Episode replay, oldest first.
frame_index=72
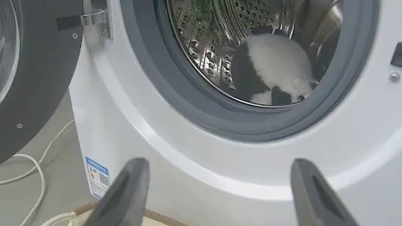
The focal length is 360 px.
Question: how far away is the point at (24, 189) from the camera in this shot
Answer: 860 mm.

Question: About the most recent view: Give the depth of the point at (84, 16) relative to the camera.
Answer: 529 mm.

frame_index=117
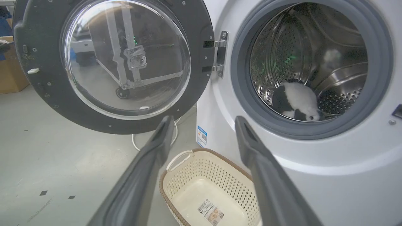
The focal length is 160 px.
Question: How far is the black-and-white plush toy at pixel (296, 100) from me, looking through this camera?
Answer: 545 mm.

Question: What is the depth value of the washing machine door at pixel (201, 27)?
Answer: 411 mm.

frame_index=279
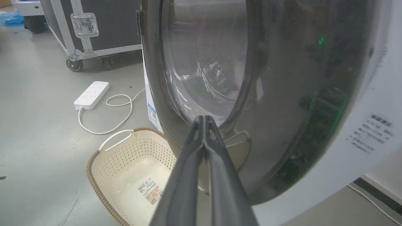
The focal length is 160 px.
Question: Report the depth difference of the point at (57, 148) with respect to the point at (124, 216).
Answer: 150 mm.

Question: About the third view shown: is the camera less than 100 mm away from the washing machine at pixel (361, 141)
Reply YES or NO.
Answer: NO.

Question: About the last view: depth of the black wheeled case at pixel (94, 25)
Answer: 874 mm.

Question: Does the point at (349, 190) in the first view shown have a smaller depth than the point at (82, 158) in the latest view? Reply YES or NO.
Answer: YES.

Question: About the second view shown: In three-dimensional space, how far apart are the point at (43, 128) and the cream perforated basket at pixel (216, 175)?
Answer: 1049 mm.

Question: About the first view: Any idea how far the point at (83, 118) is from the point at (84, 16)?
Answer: 212 mm.

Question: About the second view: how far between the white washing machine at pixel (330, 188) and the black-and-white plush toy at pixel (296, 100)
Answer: 307 mm.

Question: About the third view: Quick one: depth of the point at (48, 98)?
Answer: 831 mm.

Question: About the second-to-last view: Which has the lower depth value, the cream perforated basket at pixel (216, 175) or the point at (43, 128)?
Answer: The cream perforated basket at pixel (216, 175).

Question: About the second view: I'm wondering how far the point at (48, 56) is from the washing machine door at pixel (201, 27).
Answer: 358 mm.

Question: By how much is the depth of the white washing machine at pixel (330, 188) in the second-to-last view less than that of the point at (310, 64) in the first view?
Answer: 341 mm.

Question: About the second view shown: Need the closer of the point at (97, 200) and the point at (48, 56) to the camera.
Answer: The point at (48, 56).

